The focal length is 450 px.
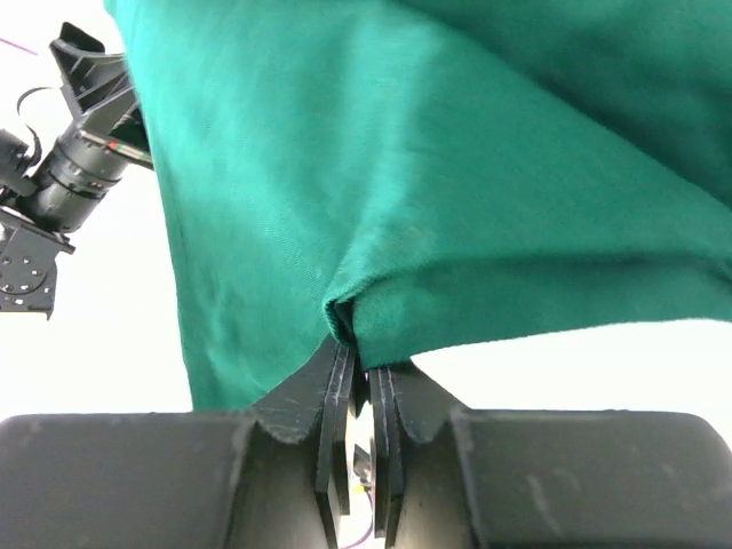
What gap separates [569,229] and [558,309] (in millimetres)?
20

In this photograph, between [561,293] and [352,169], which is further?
[352,169]

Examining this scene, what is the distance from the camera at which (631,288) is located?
10.7cm

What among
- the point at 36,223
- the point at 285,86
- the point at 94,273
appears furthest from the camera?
the point at 94,273

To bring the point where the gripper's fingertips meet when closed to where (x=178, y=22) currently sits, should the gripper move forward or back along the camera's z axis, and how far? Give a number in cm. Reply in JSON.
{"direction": "forward", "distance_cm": 7.4}

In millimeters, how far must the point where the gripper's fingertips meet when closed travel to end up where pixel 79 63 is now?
340

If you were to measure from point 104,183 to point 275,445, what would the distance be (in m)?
0.430

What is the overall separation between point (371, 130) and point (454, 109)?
31 millimetres

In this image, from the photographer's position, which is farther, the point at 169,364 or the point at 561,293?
the point at 169,364

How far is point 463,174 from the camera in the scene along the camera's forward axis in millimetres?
124

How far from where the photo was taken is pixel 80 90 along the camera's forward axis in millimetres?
339

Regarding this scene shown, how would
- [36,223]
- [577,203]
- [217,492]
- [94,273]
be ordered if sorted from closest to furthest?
[217,492] → [577,203] → [36,223] → [94,273]

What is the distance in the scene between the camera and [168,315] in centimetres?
80.5

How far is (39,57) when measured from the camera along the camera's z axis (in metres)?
0.641

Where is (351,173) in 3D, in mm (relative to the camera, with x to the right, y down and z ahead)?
(-4, -33, 151)

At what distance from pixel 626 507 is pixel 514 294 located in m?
0.090

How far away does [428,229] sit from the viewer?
0.121 meters

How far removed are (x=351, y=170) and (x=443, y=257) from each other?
0.172 feet

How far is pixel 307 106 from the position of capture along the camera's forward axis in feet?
0.544

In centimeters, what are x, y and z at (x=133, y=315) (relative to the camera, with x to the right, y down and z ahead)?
(-39.7, 7.2, 77.1)

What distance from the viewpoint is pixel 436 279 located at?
0.379 ft

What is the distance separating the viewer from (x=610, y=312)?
4.32 inches

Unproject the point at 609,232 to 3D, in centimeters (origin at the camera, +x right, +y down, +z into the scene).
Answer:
(5.7, -0.9, 10.3)

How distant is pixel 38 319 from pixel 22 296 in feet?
0.241

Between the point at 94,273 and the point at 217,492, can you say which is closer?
the point at 217,492

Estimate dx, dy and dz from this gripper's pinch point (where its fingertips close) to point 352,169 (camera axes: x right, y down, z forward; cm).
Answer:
(-0.1, -5.3, 0.2)

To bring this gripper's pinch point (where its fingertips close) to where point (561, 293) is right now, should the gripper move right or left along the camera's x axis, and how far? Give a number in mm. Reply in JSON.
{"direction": "right", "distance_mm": 53}
